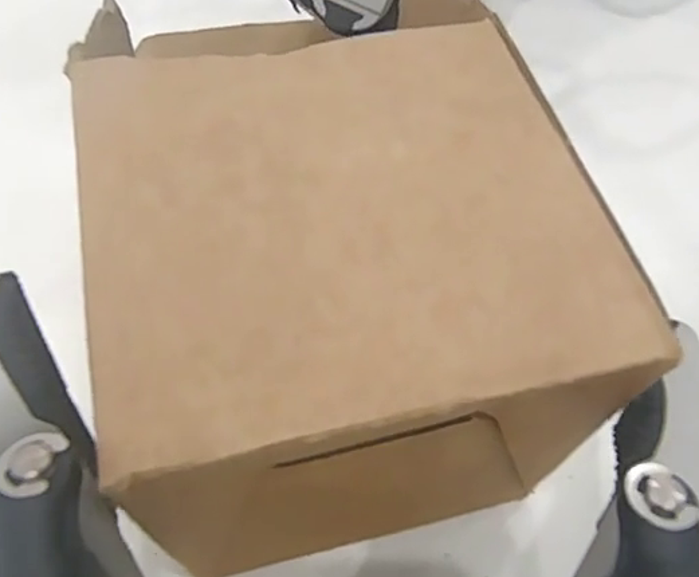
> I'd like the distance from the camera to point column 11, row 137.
It's 8 inches away.
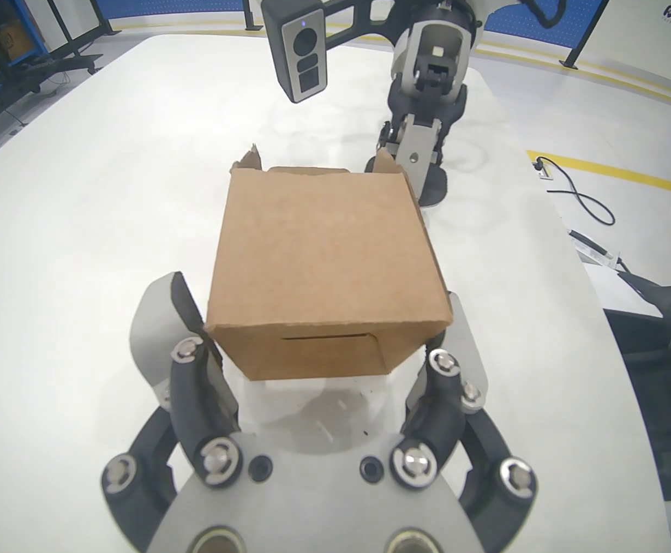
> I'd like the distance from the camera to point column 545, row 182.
It's 50 inches away.
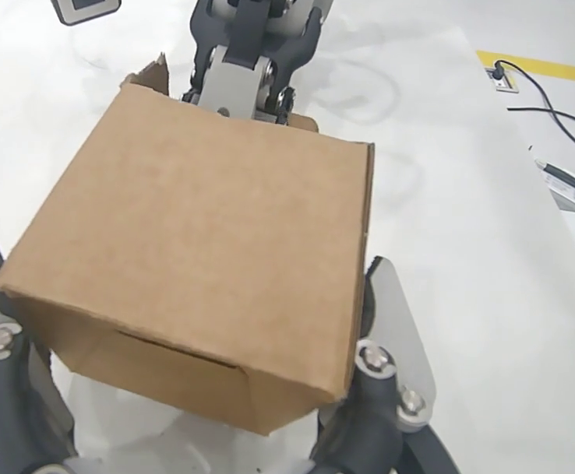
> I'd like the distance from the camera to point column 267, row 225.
It's 4 inches away.
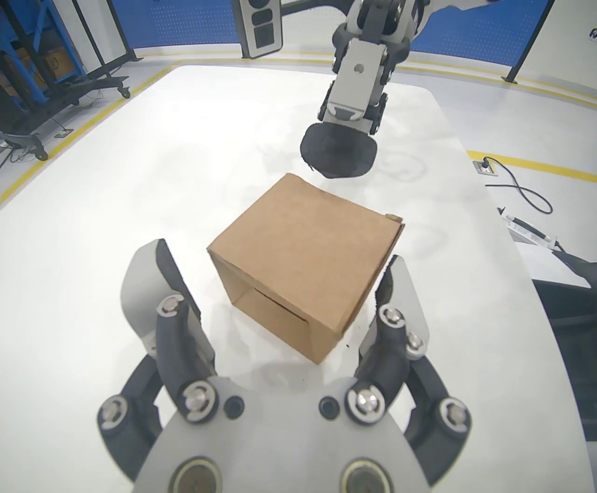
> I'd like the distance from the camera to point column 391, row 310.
It's 3 inches away.
